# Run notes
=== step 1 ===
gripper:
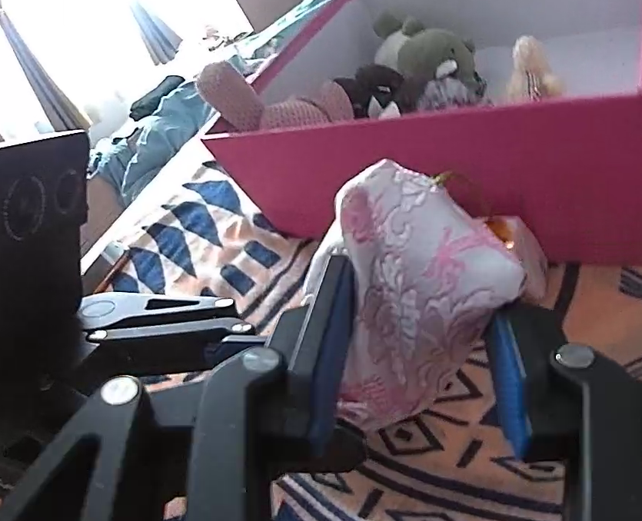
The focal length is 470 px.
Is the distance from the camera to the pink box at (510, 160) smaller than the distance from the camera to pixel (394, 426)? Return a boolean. true
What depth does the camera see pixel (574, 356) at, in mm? 75 mm from the camera.
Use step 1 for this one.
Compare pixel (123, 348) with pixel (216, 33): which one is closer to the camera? Pixel (123, 348) is nearer the lens.
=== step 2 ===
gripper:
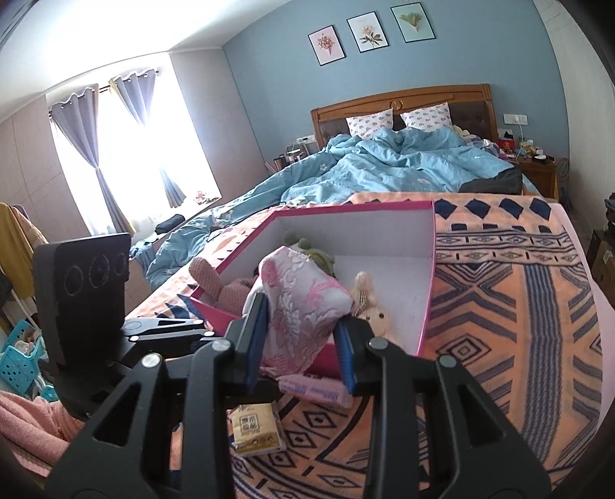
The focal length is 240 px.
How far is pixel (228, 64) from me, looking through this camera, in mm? About 2331 mm.
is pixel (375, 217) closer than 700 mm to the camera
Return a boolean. true
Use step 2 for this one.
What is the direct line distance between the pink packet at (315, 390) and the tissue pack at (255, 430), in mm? The distance is about 85 mm.
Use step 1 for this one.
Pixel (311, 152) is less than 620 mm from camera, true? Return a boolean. true
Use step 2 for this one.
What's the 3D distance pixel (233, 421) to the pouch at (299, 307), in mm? It's about 213 mm.
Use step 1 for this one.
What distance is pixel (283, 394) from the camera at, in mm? Around 82 mm.
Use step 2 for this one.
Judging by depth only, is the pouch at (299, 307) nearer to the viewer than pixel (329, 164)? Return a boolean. true
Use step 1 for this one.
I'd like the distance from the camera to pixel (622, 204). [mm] The camera is 167 mm from pixel (622, 204).
